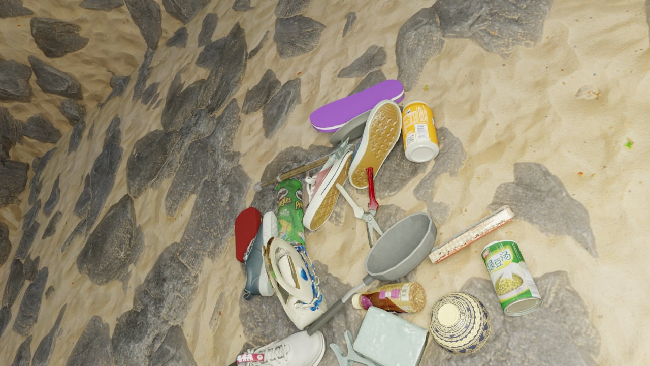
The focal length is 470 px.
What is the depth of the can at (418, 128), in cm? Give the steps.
Opposite edges: (415, 100), (423, 162)
True size across the view ≈ 14.9 cm
Apparent size = sqrt((423 - 415)^2 + (162 - 100)^2) = 63 px
Distance = focal length * true size / apparent size = 470 * 14.9 / 63 = 111.2 cm
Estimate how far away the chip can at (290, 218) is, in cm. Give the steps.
Opposite edges: (294, 178), (298, 249)
True size across the view ≈ 19.2 cm
Apparent size = sqrt((298 - 294)^2 + (249 - 178)^2) = 71 px
Distance = focal length * true size / apparent size = 470 * 19.2 / 71 = 127.1 cm
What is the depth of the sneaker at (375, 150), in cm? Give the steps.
Opposite edges: (393, 101), (357, 188)
True size across the view ≈ 23.6 cm
Apparent size = sqrt((393 - 357)^2 + (188 - 101)^2) = 94 px
Distance = focal length * true size / apparent size = 470 * 23.6 / 94 = 118.0 cm
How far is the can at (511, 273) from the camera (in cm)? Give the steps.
Opposite edges: (495, 241), (527, 314)
True size across the view ≈ 14.1 cm
Apparent size = sqrt((527 - 495)^2 + (314 - 241)^2) = 80 px
Distance = focal length * true size / apparent size = 470 * 14.1 / 80 = 82.8 cm
